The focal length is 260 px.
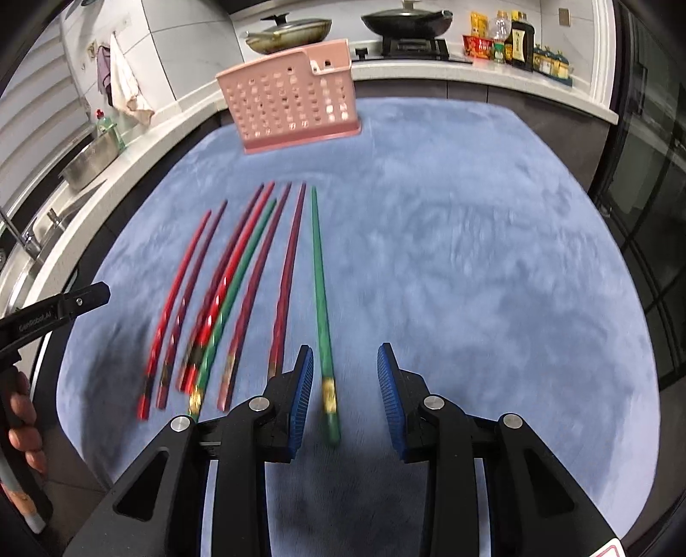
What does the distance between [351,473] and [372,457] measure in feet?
0.049

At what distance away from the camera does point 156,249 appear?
27.0cm

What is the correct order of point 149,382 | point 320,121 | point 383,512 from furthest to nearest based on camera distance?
point 320,121 → point 149,382 → point 383,512

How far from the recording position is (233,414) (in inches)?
2.79

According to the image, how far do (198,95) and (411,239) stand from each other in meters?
0.963

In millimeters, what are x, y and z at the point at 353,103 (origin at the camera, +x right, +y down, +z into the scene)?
(12, -255, 301)

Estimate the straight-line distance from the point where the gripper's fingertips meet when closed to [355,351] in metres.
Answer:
0.036

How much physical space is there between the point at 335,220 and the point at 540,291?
185 millimetres

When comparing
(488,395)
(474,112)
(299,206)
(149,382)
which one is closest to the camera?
(488,395)

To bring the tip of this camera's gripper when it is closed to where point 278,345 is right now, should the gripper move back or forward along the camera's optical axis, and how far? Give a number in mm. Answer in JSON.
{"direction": "forward", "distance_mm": 42}

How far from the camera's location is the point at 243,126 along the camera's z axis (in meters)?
0.324

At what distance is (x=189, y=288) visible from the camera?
218 millimetres

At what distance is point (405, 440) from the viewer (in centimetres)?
6.6

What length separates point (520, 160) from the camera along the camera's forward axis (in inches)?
10.24

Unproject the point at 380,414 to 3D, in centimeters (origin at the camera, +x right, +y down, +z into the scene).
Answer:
(2.0, 7.3, 13.9)

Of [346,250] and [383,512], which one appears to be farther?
[346,250]

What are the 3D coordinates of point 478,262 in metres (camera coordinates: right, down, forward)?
(0.103, -0.020, 0.186)

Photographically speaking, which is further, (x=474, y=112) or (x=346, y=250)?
(x=474, y=112)

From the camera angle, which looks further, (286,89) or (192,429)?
(286,89)

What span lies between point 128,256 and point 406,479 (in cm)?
40.7

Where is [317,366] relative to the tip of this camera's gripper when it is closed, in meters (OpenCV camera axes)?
(-0.018, 0.013, 0.034)

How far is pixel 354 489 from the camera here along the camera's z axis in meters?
0.116

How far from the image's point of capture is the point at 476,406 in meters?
0.130

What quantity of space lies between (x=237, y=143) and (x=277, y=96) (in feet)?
0.531

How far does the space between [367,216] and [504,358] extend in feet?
0.534

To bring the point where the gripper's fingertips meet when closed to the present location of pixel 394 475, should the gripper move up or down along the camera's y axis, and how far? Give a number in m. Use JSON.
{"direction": "down", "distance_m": 0.066}

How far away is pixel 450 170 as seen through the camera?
257 mm
